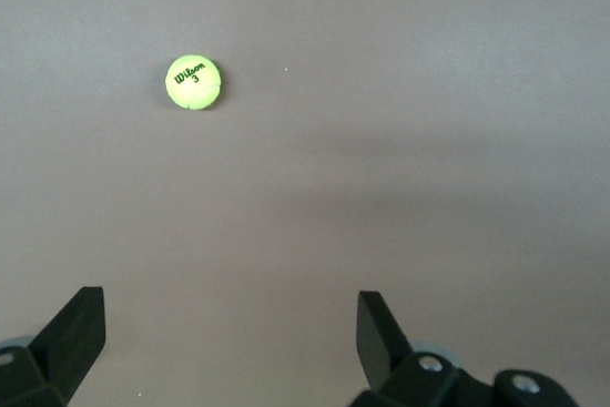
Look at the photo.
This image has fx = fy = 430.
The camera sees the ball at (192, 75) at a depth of 52.5 centimeters.
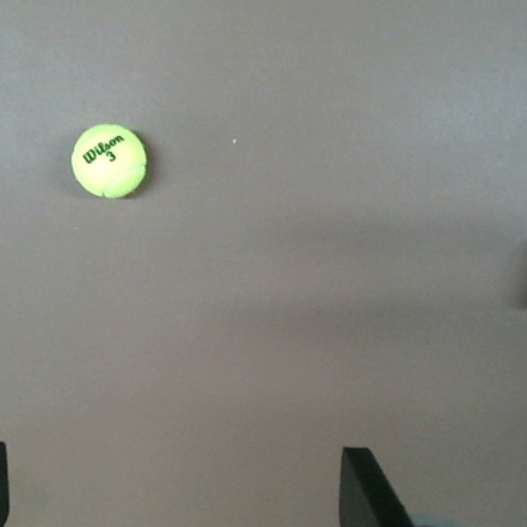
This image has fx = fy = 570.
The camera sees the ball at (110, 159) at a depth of 51.3 centimeters.
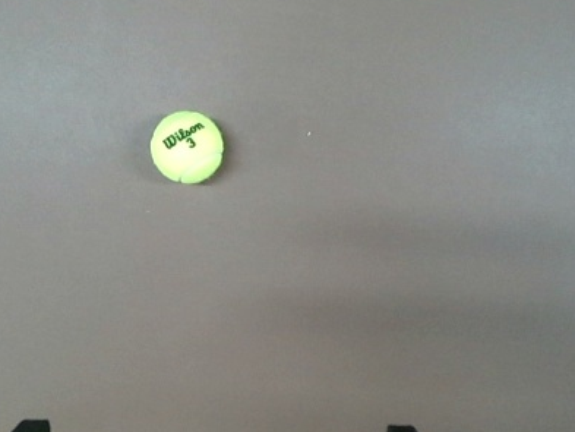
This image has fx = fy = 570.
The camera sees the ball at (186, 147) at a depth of 52.4 centimeters.
